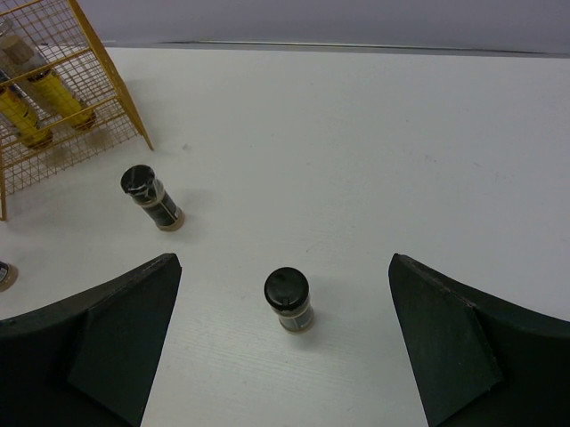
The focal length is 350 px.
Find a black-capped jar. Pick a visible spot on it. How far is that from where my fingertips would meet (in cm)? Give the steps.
Where the fingertips would meet: at (281, 261), depth ≈ 14.9 cm
Black-capped jar: at (286, 289), depth ≈ 31.6 cm
Forward = object depth − fingertip depth = 31.6 − 14.9 = 16.7 cm
Right of the fingertips ≈ 0.4 cm
Down from the fingertips ≈ 4.9 cm
Straight-line distance = √(forward² + right² + down²) = √(16.7² + 0.4² + 4.9²) = 17.4 cm
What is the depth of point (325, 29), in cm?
65.8
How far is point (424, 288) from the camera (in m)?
0.11
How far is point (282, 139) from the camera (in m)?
0.55
